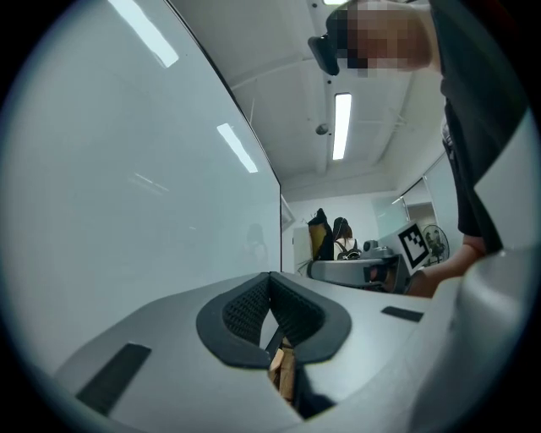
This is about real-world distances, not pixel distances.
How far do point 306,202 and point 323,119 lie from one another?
6.728ft

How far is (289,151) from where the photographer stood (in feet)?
9.57

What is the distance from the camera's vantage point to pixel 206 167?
9.32 inches

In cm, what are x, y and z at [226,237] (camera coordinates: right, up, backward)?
(-10.2, -5.2, -29.0)

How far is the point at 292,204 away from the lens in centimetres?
354.7

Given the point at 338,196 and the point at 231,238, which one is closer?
the point at 231,238

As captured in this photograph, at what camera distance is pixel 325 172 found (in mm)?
3393

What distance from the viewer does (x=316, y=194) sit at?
3.40 meters

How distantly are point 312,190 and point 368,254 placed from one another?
3.54 m

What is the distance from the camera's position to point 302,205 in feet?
11.24

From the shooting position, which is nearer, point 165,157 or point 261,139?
point 165,157

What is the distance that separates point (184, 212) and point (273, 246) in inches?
20.38

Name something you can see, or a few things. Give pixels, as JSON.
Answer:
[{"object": "whiteboard", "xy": [127, 194]}]

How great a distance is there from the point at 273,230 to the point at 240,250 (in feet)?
1.13

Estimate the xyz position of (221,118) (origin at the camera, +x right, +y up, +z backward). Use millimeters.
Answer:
(-130, 260, -283)

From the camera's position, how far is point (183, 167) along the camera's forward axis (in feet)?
0.60

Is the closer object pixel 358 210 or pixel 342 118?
pixel 342 118

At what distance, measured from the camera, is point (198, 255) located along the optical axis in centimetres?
20.1
